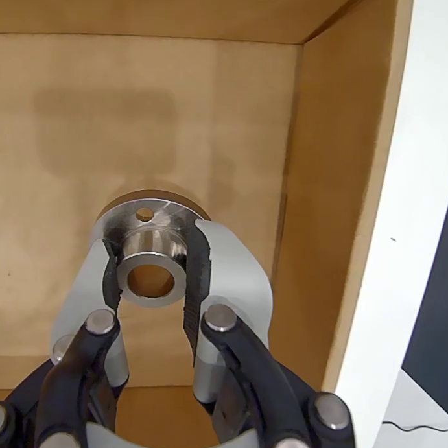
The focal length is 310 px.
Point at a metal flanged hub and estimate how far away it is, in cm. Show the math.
Location: (148, 224)
Edges: (126, 298), (161, 192)
Size in pixels = √((161 − 126)² + (298 − 192)²) = 112 px
Actual size ≈ 4.8 cm
Depth = focal length × actual size ÷ size in pixels = 310 × 4.8 ÷ 112 = 13.3 cm
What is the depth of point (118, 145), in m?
0.159
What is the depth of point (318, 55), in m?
0.133
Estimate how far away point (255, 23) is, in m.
0.130
